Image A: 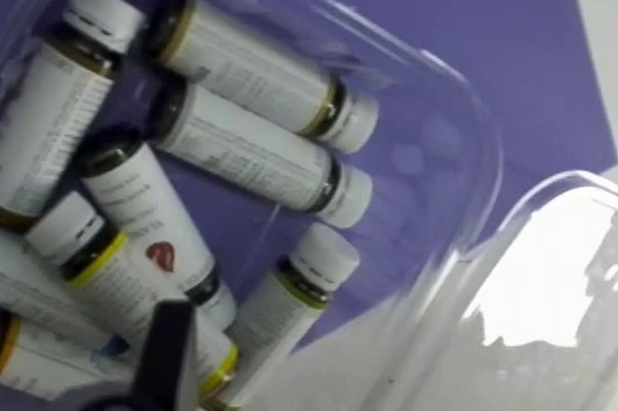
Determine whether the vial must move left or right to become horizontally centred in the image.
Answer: right
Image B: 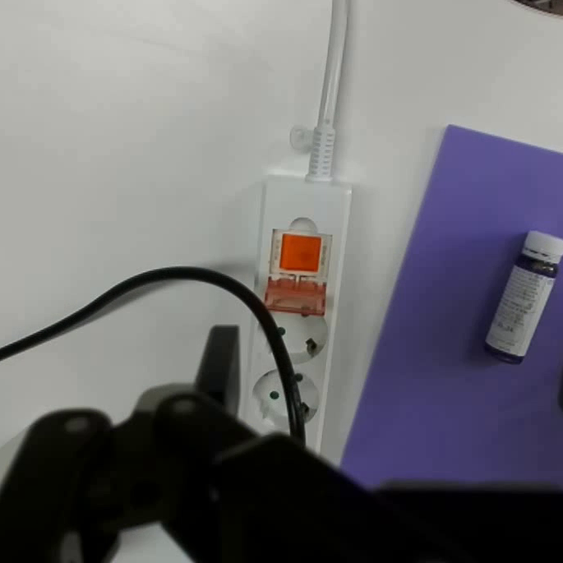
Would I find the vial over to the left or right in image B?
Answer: right
